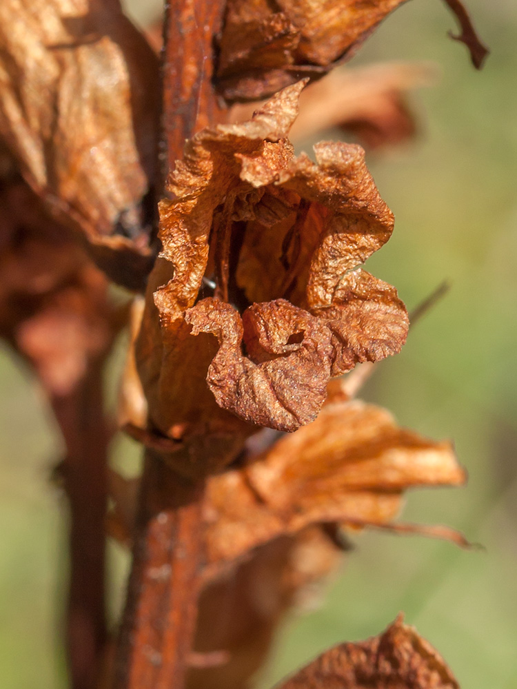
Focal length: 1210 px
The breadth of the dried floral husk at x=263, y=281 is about 13 mm.
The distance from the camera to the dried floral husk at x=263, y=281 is 65 mm.
